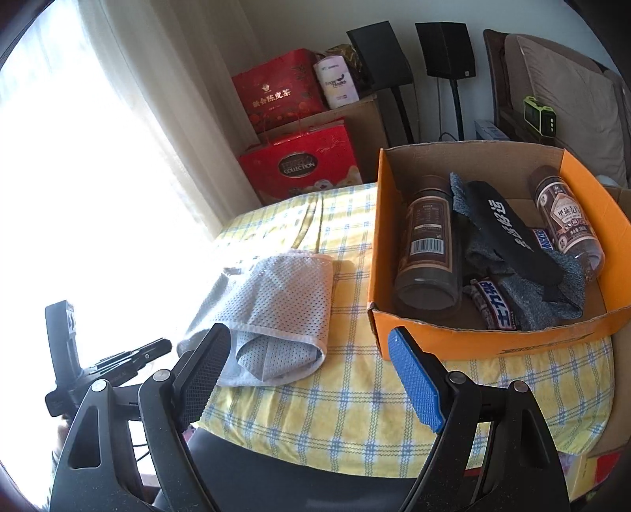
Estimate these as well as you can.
Estimate depth: the surface at <419, 176>.
A: 87.3 centimeters
B: 50.6 centimeters
C: 17.0 centimeters
D: 29.3 centimeters
D
Determine whether the surface at <382, 380> is positioned at a distance of less than 24 centimeters from the camera.
A: No
B: Yes
B
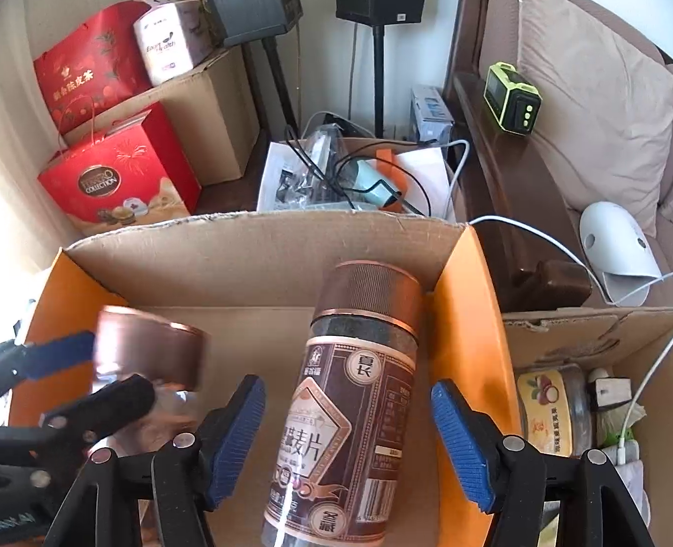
Estimate depth: the surface at <488, 322>.
A: 12.4 centimeters
B: 6.4 centimeters
A
Determine whether the surface at <360, 341> is positioned at a distance of less than 30 centimeters from the camera.
A: No
B: Yes
B
